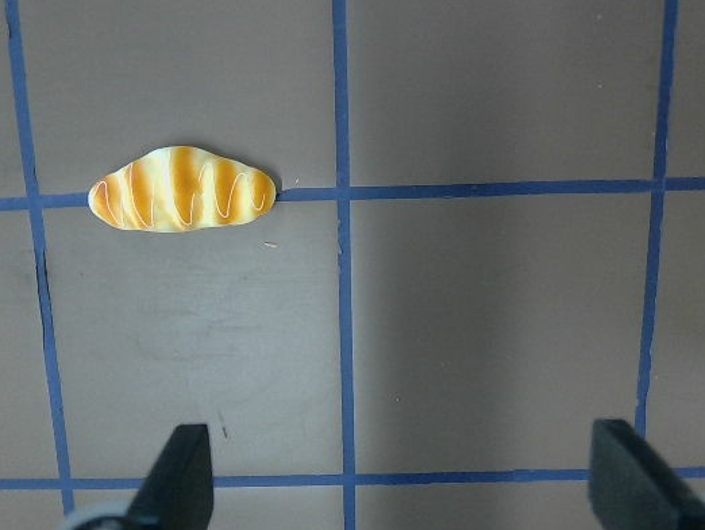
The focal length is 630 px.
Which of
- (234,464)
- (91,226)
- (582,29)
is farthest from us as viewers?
(234,464)

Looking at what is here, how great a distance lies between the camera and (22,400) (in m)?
0.52

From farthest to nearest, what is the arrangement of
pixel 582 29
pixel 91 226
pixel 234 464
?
pixel 234 464
pixel 91 226
pixel 582 29

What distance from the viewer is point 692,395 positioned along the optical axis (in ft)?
1.66

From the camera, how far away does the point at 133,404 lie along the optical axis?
0.52 meters

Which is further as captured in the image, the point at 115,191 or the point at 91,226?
the point at 91,226

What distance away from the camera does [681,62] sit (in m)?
0.46

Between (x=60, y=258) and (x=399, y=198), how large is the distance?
269 millimetres

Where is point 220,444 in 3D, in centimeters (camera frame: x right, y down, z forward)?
(-10.9, 14.8, 52.1)

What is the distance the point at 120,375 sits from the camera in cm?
51.2

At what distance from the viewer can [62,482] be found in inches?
20.84

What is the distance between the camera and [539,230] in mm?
485

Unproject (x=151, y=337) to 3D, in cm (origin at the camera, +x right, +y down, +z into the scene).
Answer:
(-16.1, 5.8, 50.6)

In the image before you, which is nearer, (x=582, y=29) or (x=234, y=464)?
(x=582, y=29)

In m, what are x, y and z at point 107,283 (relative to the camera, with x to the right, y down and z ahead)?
(-0.193, 0.014, 0.499)

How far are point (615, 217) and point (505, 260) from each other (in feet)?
0.29

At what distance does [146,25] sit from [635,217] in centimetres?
39.1

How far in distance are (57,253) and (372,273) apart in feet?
0.81

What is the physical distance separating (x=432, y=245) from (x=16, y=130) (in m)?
0.33

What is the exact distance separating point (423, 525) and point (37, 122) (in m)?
0.45

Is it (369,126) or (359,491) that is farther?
(359,491)

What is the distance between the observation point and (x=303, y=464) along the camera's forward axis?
52.2 centimetres

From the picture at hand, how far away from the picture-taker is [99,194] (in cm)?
46.3
